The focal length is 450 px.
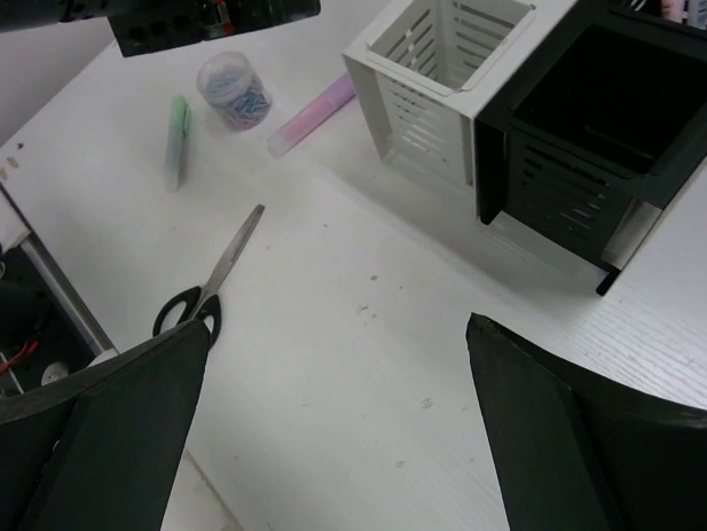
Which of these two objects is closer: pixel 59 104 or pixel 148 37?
pixel 148 37

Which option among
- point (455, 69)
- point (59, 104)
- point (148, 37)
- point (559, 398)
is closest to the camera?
point (559, 398)

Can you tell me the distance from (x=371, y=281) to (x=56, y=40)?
56.7cm

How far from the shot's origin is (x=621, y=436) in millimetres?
64

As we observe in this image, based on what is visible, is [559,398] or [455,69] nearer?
[559,398]

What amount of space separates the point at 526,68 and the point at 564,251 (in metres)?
0.145

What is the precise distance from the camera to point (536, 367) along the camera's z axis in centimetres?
9.7

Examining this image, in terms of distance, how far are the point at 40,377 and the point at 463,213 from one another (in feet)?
1.383

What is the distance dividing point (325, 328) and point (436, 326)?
8.9 cm

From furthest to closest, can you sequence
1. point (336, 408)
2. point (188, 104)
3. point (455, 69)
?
point (188, 104)
point (455, 69)
point (336, 408)

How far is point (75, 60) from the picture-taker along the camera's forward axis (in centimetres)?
62.9

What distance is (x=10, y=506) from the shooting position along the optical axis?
6.5 cm

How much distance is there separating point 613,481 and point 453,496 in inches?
10.48

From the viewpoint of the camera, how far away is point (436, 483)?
30.6 cm

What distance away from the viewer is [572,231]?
1.006 ft

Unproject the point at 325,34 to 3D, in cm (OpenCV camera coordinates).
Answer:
(-3.1, -25.6, 50.2)

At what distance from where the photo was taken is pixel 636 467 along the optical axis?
0.198 feet

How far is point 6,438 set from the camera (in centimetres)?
6.4

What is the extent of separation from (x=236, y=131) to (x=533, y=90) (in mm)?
326

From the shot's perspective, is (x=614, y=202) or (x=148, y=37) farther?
(x=148, y=37)

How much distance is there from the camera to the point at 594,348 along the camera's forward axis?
1.020ft

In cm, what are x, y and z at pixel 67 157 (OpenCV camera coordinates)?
(-35.0, -13.2, 54.8)

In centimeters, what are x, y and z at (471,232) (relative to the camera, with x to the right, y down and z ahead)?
(9.6, -2.7, 36.7)
